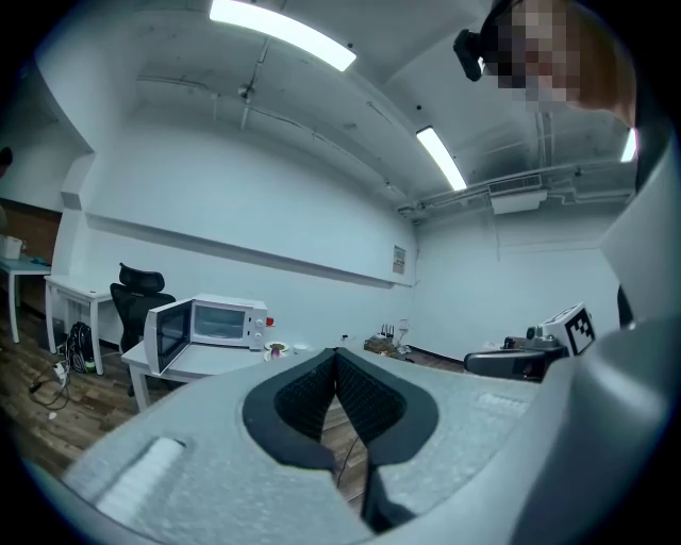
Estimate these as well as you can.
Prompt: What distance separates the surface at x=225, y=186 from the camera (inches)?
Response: 59.3

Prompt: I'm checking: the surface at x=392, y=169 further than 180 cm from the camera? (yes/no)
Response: yes

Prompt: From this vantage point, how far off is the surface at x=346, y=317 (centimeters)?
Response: 256.0

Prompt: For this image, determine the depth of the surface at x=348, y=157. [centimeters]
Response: 201.8

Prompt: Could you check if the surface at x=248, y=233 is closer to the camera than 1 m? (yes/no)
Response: no

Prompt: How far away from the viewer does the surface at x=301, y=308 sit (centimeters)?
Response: 214.7

